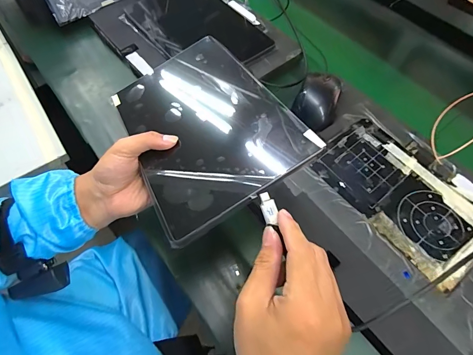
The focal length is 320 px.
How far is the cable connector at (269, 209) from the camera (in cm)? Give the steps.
Edges: (263, 192), (275, 226)
Actual size ≈ 3.1 cm
Apparent size = sqrt((275 - 263)^2 + (226 - 192)^2) = 36 px
Distance = focal length * actual size / apparent size = 320 * 3.1 / 36 = 27.6 cm
